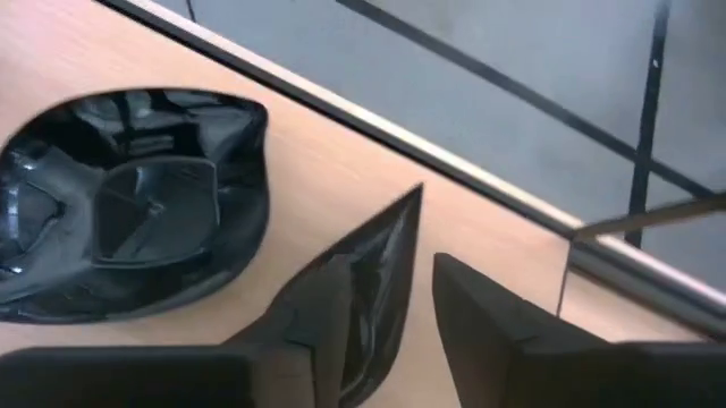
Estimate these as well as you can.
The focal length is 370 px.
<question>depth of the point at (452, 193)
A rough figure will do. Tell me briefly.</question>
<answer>Estimated at 0.2 m.</answer>
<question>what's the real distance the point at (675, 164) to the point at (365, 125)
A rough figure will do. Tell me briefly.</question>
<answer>My estimate is 1.8 m.</answer>
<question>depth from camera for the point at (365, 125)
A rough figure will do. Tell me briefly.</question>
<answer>Depth: 0.2 m.</answer>
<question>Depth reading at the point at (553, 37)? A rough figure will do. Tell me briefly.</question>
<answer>About 1.5 m.</answer>
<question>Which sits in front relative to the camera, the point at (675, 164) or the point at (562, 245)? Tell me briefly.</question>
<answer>It's the point at (562, 245).</answer>
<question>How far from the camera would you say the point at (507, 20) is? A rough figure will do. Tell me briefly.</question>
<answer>Depth: 1.5 m.</answer>
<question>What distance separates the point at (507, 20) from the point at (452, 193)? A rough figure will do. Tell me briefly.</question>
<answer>That's roughly 1.6 m.</answer>
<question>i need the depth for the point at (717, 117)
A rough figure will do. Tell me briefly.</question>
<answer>About 1.6 m.</answer>
